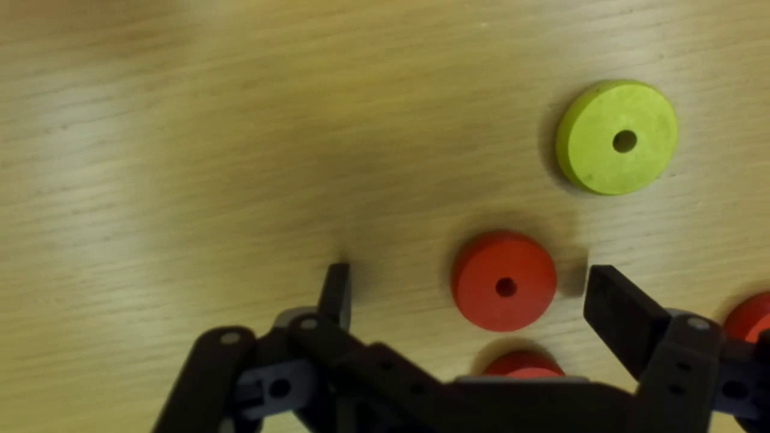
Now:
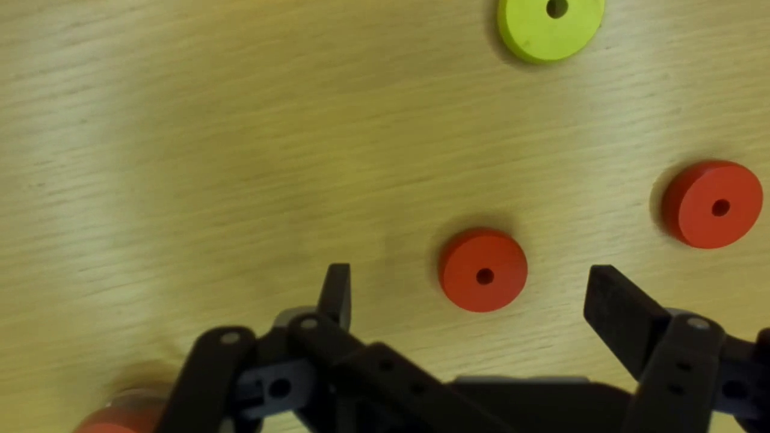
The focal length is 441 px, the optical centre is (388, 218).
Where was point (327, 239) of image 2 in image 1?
hidden
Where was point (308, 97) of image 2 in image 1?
[346, 218]
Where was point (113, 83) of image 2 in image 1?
[139, 200]
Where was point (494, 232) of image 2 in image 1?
[537, 358]
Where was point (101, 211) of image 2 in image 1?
[119, 325]
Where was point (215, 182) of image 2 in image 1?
[241, 299]
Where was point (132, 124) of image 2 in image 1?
[156, 240]
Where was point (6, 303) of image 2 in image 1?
[14, 412]
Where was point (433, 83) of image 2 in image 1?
[481, 206]
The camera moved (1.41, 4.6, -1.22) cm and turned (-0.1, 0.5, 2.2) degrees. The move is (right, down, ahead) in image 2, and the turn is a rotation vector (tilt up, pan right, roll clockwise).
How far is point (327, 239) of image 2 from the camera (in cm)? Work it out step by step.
Same point in image 1: hidden, so can't triangulate
Depth by eye ~ 18.5 cm
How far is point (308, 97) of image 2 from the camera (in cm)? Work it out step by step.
Same point in image 1: (346, 218)
Lens distortion: small
With the camera's turn undone = (346, 218) rotated by (0.1, -0.5, -2.2) degrees = (342, 219)
Disparity in y = 219 - 97 = 122 px
Pixels from centre = 219 - 218 = 1 px
Depth = (focal length * move down - pixels from centre * move ahead) / disparity = (441 * 4.6 - 1 * (-1.22)) / 122 = (2028.6 - (-1.22)) / 122 = 2029.82 / 122 = 16.6 cm
